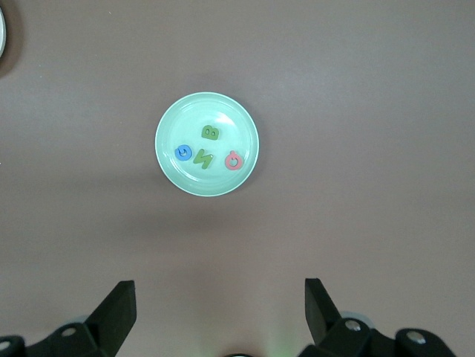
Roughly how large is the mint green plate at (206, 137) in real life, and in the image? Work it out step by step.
Actual size ≈ 19.7 cm
Edges: (207, 92), (207, 195)
Apparent size = 195 - 92 = 103 px
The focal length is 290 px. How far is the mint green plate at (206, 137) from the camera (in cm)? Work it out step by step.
Distance from the camera = focal length * actual size / apparent size = 290 * 19.7 / 103 = 55.5 cm
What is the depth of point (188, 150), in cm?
56.8
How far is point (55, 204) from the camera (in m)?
0.605
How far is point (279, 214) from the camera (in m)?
0.595
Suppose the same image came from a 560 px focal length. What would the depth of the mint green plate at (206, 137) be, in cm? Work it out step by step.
Distance from the camera = focal length * actual size / apparent size = 560 * 19.7 / 103 = 107.1 cm
